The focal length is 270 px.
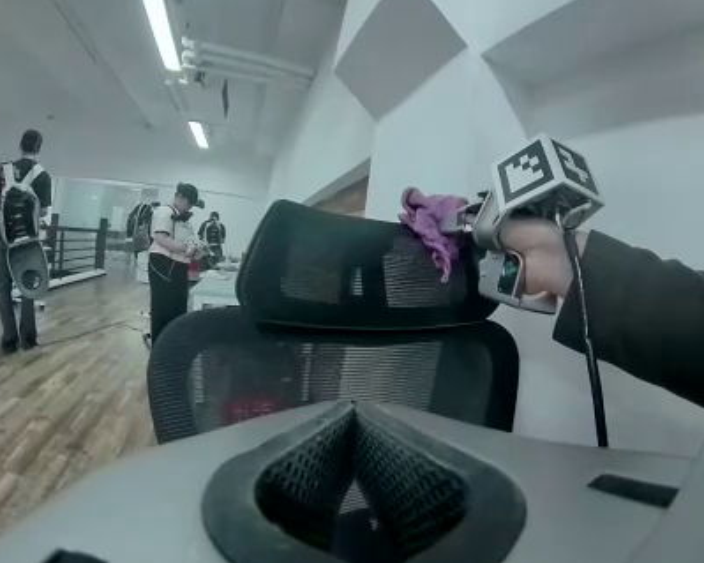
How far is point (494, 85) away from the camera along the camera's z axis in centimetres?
41.9

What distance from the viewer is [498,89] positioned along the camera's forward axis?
0.423 m

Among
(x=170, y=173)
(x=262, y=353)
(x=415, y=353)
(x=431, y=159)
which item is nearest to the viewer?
(x=262, y=353)

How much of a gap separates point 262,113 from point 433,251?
4.165m

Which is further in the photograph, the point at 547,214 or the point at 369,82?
the point at 369,82

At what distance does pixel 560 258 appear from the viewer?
200 mm

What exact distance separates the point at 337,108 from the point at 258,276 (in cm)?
152.5

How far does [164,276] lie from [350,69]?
1887mm

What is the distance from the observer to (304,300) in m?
0.307

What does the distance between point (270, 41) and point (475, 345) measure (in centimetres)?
323.2

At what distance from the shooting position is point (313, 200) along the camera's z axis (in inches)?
75.04

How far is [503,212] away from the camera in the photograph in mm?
223

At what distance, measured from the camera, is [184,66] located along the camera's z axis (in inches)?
78.98

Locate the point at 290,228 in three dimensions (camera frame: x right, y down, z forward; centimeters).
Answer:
(-7.1, -6.1, 29.7)

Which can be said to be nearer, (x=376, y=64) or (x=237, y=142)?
(x=376, y=64)

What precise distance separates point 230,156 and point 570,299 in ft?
16.627

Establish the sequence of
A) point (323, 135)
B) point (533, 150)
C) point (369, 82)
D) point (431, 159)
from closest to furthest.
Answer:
point (533, 150), point (431, 159), point (369, 82), point (323, 135)

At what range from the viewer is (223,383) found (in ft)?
0.862

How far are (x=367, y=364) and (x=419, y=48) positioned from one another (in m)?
0.654

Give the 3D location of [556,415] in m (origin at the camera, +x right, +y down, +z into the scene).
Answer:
(0.375, 0.250, 0.393)

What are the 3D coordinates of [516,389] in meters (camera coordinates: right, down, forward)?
(0.287, 0.191, 0.410)

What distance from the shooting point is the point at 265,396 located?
28.2 centimetres

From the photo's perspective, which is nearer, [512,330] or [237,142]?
[512,330]
